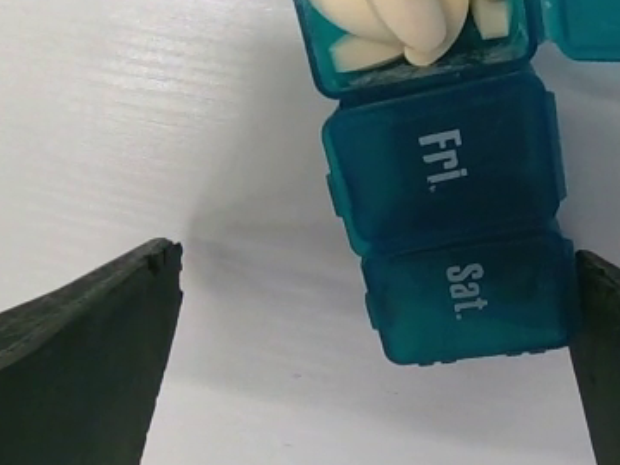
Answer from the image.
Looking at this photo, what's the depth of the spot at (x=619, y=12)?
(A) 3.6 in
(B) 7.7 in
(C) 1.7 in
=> (A) 3.6 in
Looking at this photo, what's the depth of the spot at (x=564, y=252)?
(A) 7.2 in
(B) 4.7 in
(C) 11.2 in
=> (B) 4.7 in
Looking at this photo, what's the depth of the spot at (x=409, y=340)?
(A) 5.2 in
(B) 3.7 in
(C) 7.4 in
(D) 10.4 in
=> (A) 5.2 in
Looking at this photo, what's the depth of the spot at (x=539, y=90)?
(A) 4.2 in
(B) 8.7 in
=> (A) 4.2 in
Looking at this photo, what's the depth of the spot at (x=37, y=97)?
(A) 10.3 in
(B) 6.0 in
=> (B) 6.0 in
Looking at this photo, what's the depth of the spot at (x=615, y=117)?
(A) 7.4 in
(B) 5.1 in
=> (B) 5.1 in
